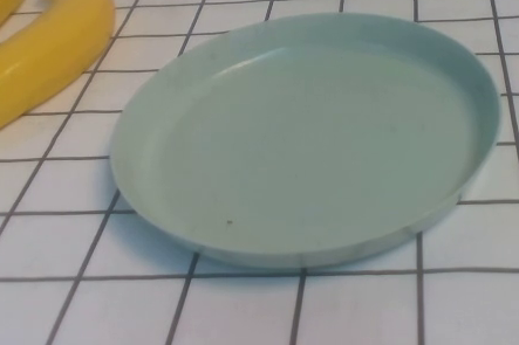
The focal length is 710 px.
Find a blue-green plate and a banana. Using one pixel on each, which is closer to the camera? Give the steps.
Blue-green plate: at (302, 142), depth ≈ 36.0 cm
Banana: at (57, 46), depth ≈ 40.9 cm
Compare the depths: 36.0 < 40.9
Closer to the camera: blue-green plate
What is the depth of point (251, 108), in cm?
38.4
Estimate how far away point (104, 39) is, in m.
0.441
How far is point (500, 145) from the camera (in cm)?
35.2
